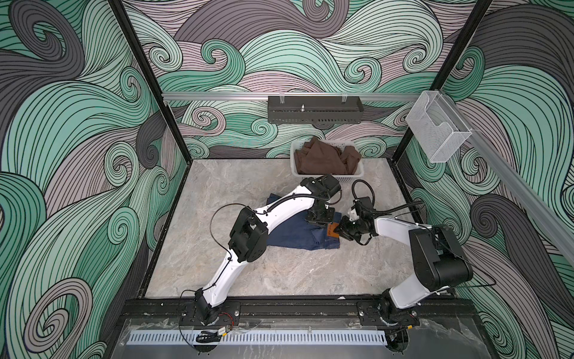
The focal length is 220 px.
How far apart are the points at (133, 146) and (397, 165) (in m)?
1.334
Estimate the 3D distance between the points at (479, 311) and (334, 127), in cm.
92.1
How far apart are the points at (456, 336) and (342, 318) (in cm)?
36.5
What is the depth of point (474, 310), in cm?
76.0
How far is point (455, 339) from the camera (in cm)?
70.4
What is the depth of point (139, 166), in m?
0.860
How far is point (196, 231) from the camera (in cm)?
95.7
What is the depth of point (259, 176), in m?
1.170
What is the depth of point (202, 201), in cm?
106.1
